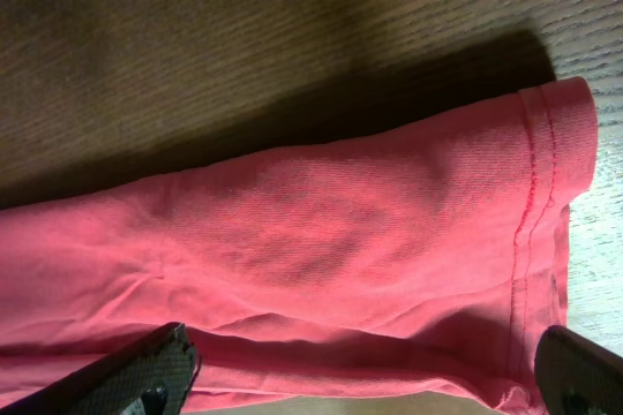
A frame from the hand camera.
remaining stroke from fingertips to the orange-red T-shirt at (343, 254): 4.7cm
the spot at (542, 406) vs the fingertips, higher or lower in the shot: lower
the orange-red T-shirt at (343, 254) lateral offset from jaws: 0.8cm left
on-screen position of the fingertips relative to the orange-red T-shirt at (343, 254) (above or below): below
